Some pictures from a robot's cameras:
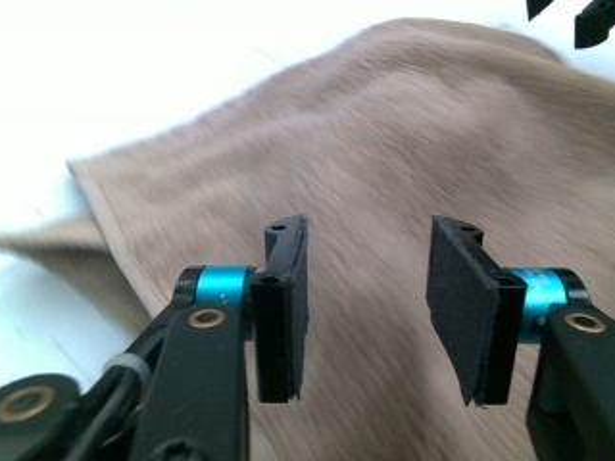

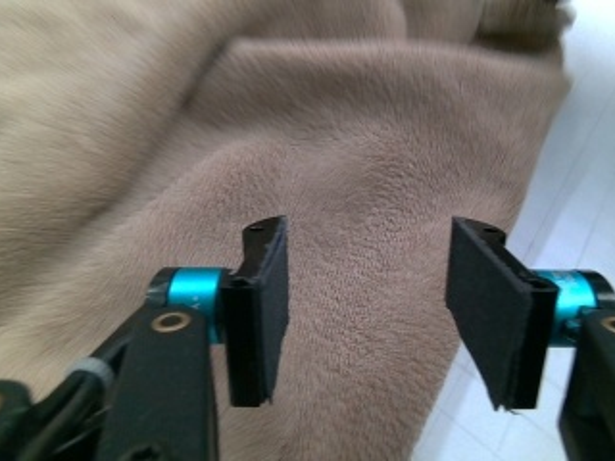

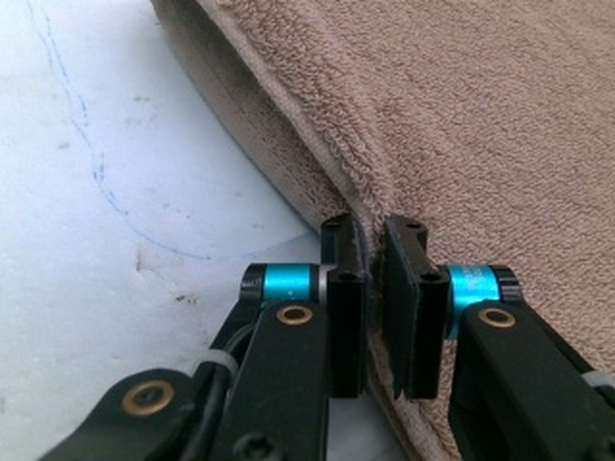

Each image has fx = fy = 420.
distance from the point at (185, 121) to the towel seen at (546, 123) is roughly 12.1 cm
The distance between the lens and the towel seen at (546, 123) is 14.1 cm.
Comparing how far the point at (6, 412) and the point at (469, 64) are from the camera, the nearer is the point at (6, 412).
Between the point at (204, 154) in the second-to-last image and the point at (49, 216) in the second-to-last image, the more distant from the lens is the point at (204, 154) in the second-to-last image.
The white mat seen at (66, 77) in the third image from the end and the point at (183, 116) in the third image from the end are 8.9 cm apart.
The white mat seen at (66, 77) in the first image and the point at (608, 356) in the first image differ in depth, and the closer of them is the point at (608, 356) in the first image.
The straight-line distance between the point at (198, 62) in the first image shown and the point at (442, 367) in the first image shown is 27.6 cm.
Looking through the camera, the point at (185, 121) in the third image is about 12.5 cm away.
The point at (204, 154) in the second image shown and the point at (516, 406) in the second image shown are 16.7 cm apart.
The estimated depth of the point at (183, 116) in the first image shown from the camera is 27.1 cm.
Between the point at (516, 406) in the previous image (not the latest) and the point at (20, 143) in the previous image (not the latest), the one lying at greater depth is the point at (20, 143) in the previous image (not the latest).
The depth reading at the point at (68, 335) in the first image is 17.8 cm.
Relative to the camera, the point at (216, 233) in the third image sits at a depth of 11.0 cm.
